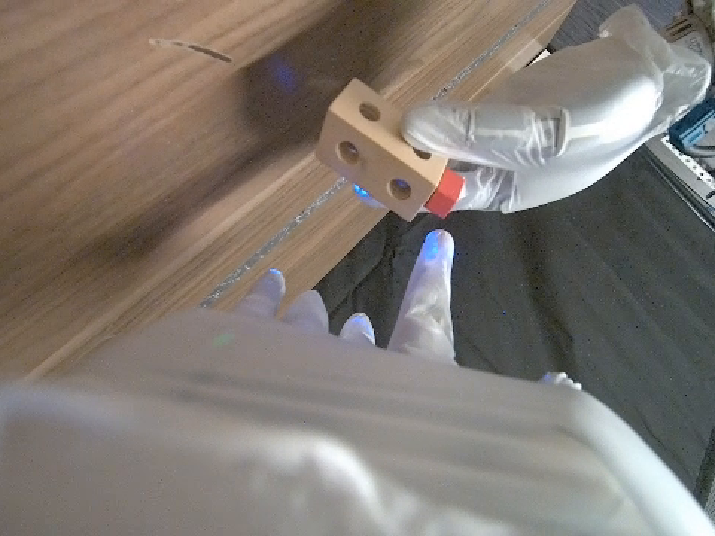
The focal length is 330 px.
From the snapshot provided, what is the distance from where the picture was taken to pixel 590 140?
153mm

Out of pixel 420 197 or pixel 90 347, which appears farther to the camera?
pixel 90 347

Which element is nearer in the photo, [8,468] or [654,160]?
[8,468]

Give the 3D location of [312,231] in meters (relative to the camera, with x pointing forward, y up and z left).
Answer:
(0.410, 0.040, 0.053)

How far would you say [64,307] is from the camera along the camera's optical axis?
0.194 m

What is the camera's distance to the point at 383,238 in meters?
0.650

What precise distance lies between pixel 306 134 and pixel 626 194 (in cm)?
88.9

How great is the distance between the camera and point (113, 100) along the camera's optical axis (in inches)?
5.56

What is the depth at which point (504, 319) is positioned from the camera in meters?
0.635

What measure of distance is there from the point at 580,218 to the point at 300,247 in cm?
68.1

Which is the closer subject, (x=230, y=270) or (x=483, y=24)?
(x=230, y=270)

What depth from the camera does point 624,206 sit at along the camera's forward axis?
772 millimetres

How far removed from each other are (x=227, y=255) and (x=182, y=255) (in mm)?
50

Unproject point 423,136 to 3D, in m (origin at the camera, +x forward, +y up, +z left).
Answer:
(0.154, 0.057, -0.032)

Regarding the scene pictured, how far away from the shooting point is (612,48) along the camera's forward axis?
0.168 m

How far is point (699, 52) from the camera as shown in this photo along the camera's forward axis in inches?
6.33

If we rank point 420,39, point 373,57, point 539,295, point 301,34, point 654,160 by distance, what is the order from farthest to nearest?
1. point 654,160
2. point 539,295
3. point 420,39
4. point 373,57
5. point 301,34

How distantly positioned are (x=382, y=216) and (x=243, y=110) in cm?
46.8

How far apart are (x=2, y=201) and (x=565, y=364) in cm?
76.2

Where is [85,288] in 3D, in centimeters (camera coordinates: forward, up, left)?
(19.6, -1.1, 14.9)

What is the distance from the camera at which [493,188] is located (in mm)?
203

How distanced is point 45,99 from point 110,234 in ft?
0.243

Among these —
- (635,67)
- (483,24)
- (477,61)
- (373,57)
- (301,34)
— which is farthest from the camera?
(477,61)
